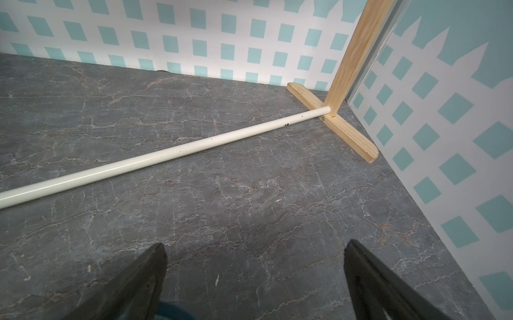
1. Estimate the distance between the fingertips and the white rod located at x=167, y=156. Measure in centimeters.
Close to 18.8 cm.
